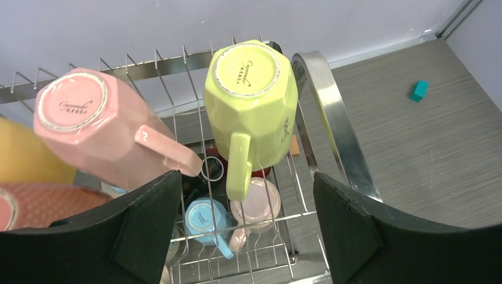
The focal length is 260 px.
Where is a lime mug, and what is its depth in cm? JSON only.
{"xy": [251, 97], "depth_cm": 17.2}
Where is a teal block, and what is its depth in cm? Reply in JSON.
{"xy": [418, 90], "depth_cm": 67.2}
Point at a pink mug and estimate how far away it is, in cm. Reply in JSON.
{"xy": [89, 121], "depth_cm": 16.9}
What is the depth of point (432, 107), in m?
0.675
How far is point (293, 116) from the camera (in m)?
0.208
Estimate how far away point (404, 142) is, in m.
0.640
